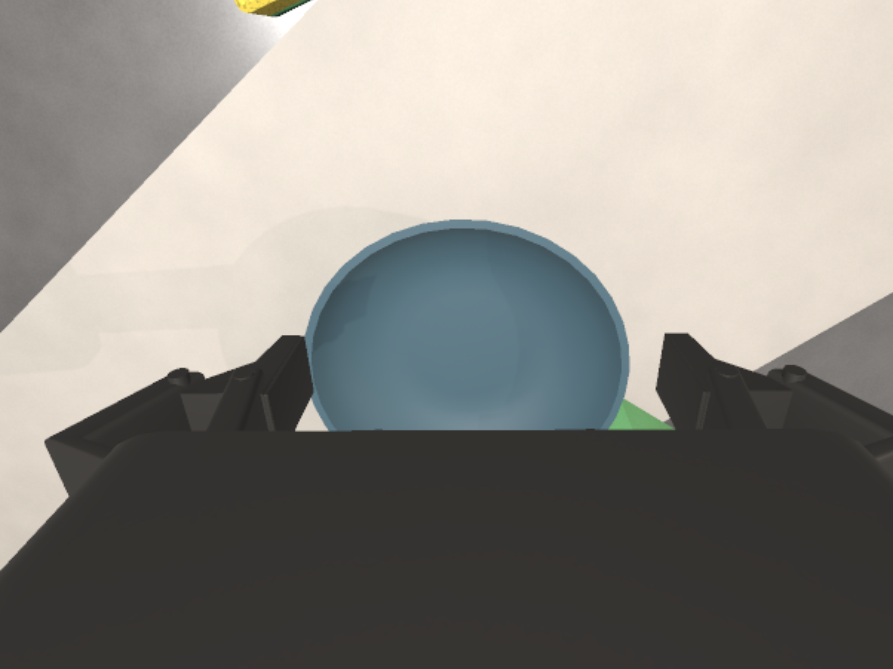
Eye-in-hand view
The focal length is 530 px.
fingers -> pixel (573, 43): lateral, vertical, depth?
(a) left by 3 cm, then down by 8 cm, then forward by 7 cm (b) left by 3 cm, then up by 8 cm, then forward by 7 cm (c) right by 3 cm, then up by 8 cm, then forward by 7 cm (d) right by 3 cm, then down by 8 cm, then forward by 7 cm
(c)
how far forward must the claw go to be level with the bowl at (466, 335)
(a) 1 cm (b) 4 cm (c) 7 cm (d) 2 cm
(c)
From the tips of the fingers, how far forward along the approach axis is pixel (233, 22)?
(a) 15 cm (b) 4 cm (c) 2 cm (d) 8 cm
(d)
